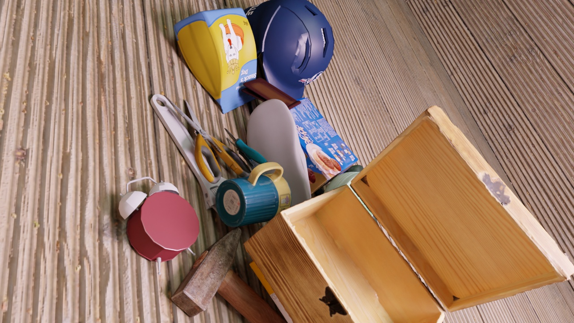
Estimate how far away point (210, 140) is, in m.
0.753
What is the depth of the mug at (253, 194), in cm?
69.3
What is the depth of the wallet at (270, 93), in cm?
92.1
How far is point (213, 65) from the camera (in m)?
0.854
